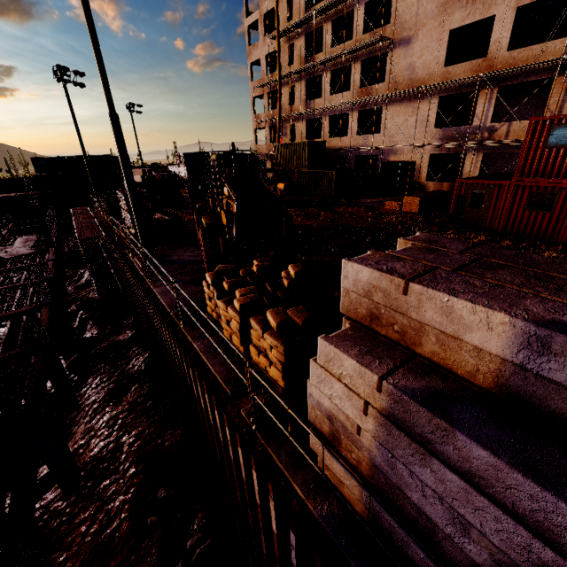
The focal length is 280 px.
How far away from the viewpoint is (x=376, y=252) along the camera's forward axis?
12.0 feet

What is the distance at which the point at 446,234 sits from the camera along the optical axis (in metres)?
14.9

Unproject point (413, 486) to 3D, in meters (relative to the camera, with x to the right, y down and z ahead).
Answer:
(1.22, 1.91, 2.67)

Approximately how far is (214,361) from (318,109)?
31.0 meters

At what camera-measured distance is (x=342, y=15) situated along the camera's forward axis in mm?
26641

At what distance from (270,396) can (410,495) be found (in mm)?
3030

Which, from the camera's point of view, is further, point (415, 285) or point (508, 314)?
point (415, 285)

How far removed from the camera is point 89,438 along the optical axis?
12.7 metres

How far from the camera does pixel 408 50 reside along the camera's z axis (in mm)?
22703

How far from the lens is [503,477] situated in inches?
76.7

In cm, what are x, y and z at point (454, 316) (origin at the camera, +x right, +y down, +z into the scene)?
(153, 30, 254)

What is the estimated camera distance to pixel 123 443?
11.7 meters

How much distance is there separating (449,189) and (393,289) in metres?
24.8

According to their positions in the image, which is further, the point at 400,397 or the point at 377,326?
the point at 377,326

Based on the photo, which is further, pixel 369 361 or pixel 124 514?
pixel 124 514

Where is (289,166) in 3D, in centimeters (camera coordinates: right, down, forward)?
(62, -1258, 3061)

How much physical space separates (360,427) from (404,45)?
30.0m

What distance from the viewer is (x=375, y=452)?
118 inches

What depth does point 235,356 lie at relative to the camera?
650 cm

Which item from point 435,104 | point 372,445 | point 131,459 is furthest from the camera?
point 435,104

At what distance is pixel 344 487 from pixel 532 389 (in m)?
2.65

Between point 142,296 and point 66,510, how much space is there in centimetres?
796

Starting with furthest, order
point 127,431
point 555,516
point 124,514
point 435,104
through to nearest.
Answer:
point 435,104
point 127,431
point 124,514
point 555,516
